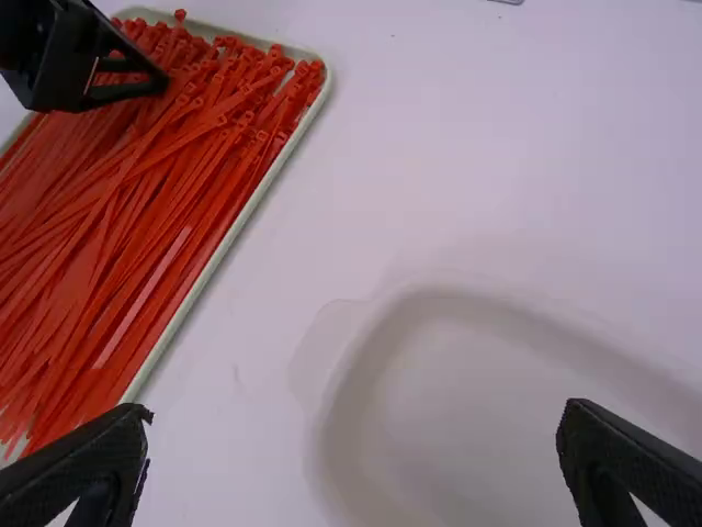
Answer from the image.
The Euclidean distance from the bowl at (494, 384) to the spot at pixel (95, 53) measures 319 mm.
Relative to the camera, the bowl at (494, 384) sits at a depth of 240 mm.
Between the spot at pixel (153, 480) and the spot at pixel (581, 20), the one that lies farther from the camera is the spot at pixel (581, 20).
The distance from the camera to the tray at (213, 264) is 299 mm.
